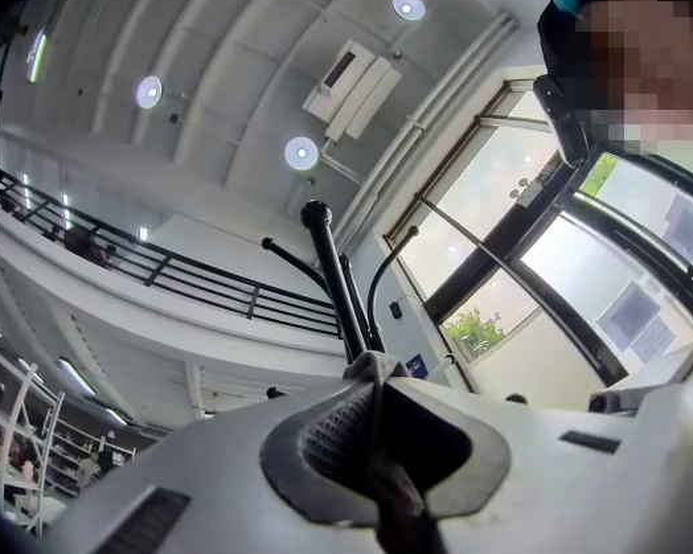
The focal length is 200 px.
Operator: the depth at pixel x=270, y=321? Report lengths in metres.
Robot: 2.396
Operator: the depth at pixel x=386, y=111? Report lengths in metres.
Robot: 3.069
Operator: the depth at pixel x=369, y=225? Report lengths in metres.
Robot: 3.360
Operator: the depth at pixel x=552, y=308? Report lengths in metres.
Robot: 0.968
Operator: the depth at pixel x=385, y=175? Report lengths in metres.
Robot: 2.947
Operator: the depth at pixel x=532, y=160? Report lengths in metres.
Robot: 1.418
